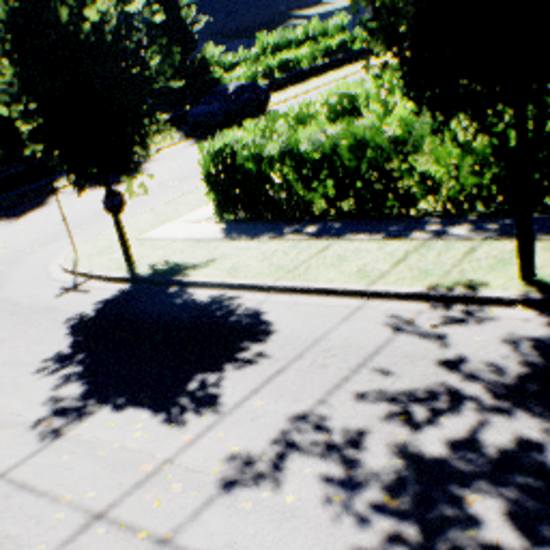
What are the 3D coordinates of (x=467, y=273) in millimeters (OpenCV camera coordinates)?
(2694, 62, 10007)

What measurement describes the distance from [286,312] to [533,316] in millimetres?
3468

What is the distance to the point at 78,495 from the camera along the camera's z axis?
6.73 m

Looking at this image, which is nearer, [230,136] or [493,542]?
[493,542]

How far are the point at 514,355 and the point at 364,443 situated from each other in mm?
2214

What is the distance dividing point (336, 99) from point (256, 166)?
5.04 m

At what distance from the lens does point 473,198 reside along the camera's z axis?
12186 millimetres

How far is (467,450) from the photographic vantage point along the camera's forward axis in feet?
20.4

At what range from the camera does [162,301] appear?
39.6ft

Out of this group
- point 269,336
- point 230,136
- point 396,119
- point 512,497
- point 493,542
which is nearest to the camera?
point 493,542

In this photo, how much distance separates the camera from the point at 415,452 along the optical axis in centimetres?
635

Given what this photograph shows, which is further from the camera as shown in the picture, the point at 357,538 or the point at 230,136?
the point at 230,136

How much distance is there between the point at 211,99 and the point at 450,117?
26.6m

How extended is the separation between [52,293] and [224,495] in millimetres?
8872

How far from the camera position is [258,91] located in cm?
3528

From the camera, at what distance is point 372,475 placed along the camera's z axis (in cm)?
612

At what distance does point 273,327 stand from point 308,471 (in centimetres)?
371

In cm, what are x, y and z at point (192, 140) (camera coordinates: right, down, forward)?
(-379, -576, 3217)

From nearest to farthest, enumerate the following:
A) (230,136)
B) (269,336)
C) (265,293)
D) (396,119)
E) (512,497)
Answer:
1. (512,497)
2. (269,336)
3. (265,293)
4. (396,119)
5. (230,136)

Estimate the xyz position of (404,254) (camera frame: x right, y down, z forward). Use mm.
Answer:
(2058, -240, 11340)

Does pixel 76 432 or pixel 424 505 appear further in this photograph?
pixel 76 432

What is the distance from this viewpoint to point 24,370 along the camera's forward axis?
33.8ft

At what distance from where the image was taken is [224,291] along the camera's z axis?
39.1 feet
